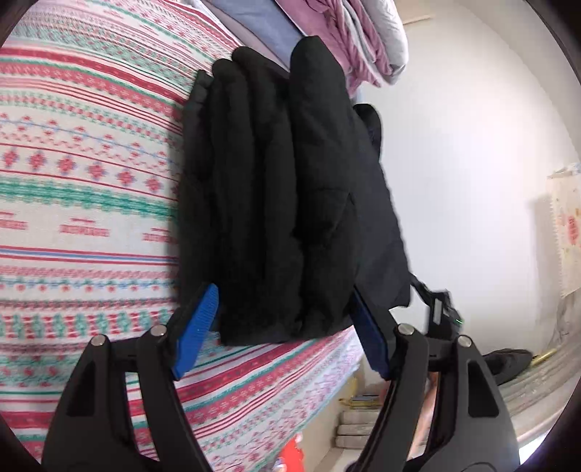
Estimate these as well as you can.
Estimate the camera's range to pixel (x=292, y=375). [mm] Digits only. 253
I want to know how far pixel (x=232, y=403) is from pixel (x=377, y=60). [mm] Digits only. 733
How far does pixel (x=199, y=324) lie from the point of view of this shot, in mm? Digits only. 87
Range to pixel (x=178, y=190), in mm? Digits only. 191
